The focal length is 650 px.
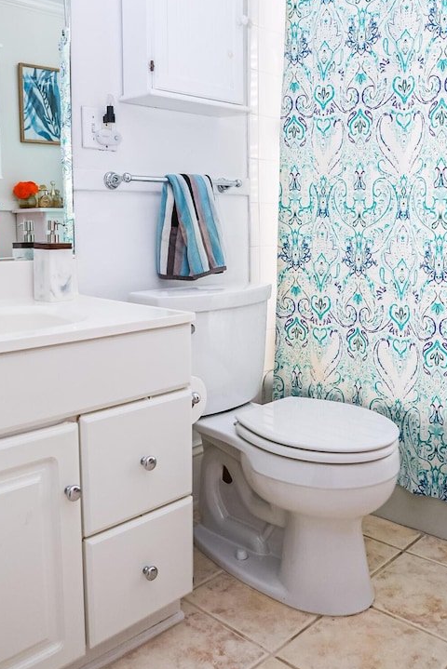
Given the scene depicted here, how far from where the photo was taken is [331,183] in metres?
2.02

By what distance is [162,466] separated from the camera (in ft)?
4.71

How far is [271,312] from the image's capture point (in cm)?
238

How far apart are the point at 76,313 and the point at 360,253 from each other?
0.94m

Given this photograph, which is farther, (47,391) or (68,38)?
(68,38)

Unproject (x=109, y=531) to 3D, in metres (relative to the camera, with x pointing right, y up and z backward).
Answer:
(-0.24, -0.41, -1.35)

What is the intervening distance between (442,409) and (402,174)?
0.69 m

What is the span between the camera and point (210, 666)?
145 centimetres

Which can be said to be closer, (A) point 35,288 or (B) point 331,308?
(A) point 35,288

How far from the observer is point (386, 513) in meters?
2.12

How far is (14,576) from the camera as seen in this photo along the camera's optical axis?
46.8 inches

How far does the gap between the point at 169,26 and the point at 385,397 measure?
4.11 ft

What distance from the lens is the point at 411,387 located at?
1.94 m

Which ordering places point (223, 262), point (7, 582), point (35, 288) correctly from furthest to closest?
point (223, 262)
point (35, 288)
point (7, 582)

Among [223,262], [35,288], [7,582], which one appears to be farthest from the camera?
[223,262]

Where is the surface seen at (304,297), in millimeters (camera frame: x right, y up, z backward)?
(266, 124, -2138)

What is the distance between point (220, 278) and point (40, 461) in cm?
109

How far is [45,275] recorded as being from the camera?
161cm

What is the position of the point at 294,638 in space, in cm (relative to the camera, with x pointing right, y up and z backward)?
(17, -71, -155)

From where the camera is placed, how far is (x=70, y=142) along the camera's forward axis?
1.69 m

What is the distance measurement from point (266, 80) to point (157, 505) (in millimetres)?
1542

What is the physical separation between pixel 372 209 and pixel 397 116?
0.27 meters
